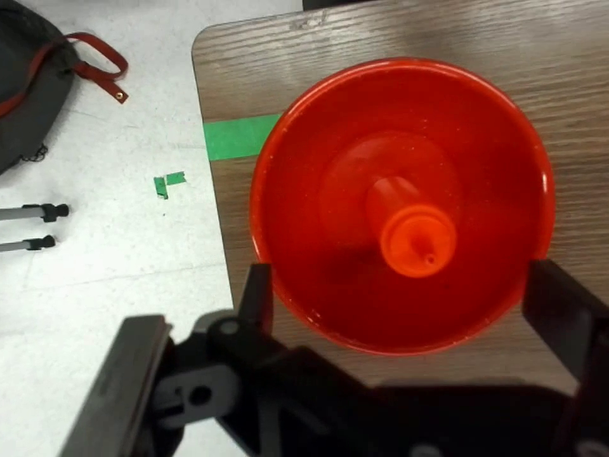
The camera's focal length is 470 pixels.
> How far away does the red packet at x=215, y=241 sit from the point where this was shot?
The camera can't see the red packet from here.
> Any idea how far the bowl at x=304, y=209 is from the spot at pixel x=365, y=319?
The distance from the bowl at x=304, y=209 to the spot at pixel x=365, y=319 is 7.7 centimeters.
